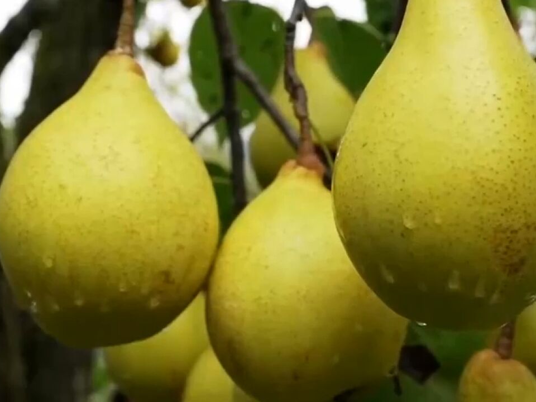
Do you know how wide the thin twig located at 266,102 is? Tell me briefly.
5 mm, roughly.
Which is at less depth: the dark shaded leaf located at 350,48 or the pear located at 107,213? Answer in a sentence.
The nearer one is the pear.
